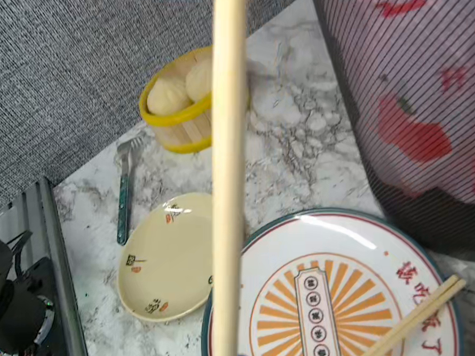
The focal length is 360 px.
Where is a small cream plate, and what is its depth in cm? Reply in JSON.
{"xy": [164, 280], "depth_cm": 40.2}
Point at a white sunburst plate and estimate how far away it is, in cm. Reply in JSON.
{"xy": [334, 273], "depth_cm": 32.2}
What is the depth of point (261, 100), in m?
0.548
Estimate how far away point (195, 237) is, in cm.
42.0
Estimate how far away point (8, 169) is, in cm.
66.0
